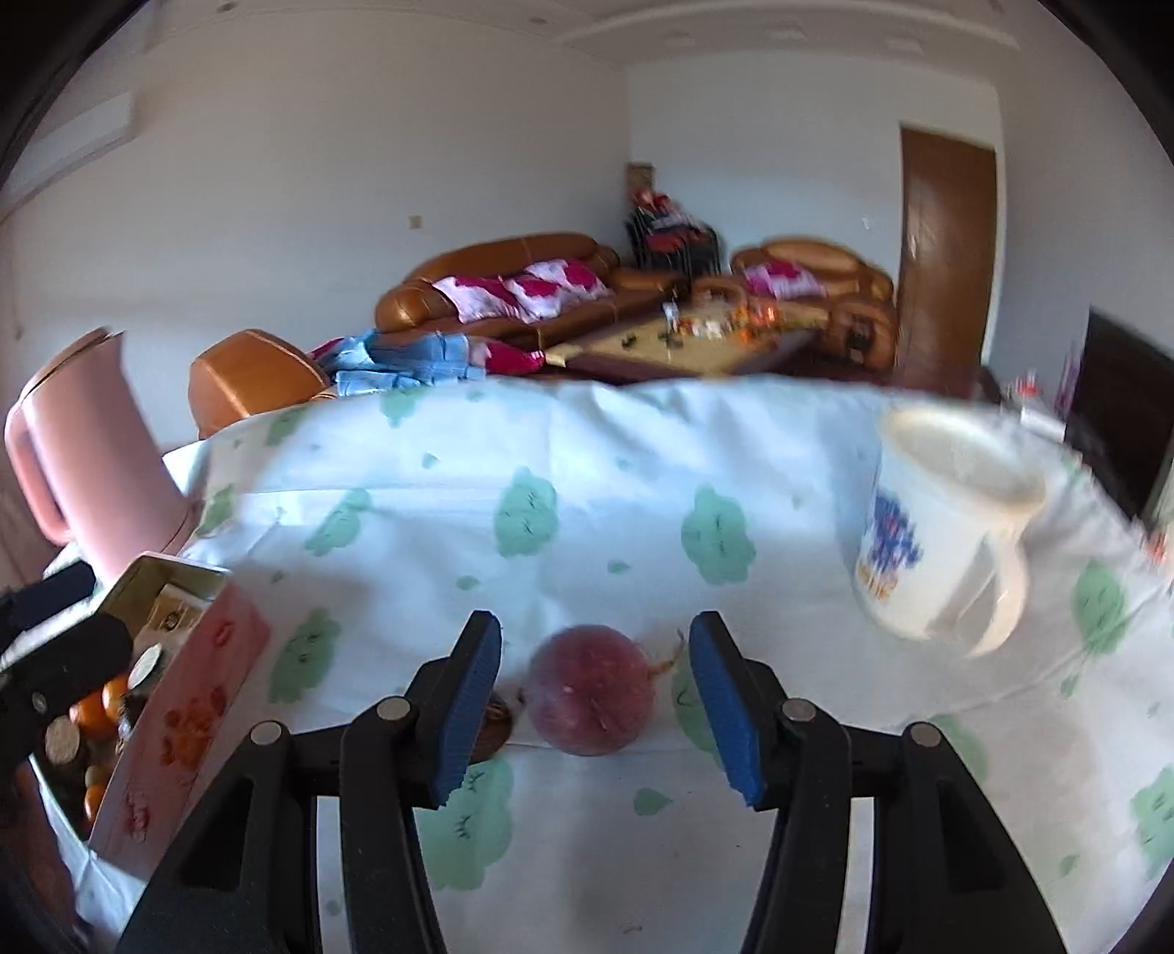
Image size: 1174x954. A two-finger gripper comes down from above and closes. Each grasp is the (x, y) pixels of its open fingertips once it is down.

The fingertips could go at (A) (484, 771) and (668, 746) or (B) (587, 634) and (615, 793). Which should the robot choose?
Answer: B

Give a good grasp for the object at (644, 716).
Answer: [[505, 718], [677, 693]]

